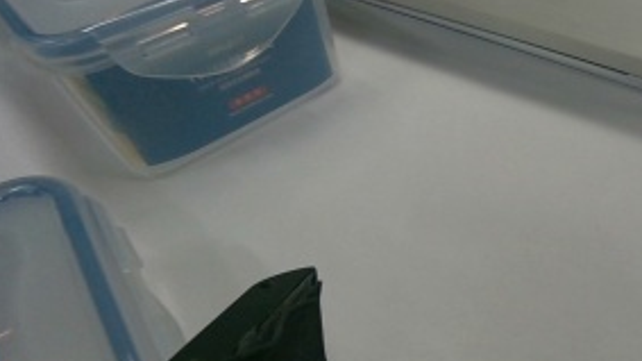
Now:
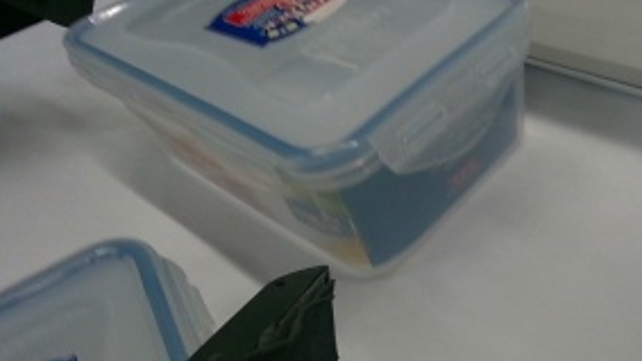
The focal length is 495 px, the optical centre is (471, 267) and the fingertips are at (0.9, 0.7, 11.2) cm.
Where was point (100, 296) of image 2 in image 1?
[13, 232]
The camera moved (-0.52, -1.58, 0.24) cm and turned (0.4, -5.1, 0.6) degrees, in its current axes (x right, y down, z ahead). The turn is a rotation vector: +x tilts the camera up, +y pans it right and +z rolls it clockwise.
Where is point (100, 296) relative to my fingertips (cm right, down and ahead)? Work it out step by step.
Match in image 1: (13, 232)
Lens distortion: small
With the camera's turn undone = (13, 232) rotated by (-0.4, 5.1, -0.6) degrees = (89, 242)
Disparity in y = 242 - 296 = -54 px
Pixels from centre = 242 - 267 = -25 px
Depth = (focal length * move down - pixels from centre * move ahead) / disparity = (495 * (-1.58) - (-25) * 0.24) / (-54) = (-782.1 - (-6)) / (-54) = -776.1 / (-54) = 14.4 cm
Right of the camera = (x - centre x) * depth / focal length = (100 - 471) * 14.4 / 495 = -10.8 cm
Down from the camera = (y - centre y) * depth / focal length = (296 - 267) * 14.4 / 495 = 0.8 cm
From the fingertips = (right, down, depth) - fingertips = (-10.8, 0.8, 14.4) - (0.9, 0.7, 11.2) = (-11.7, 0.1, 3.2) cm
Between the fingers? no
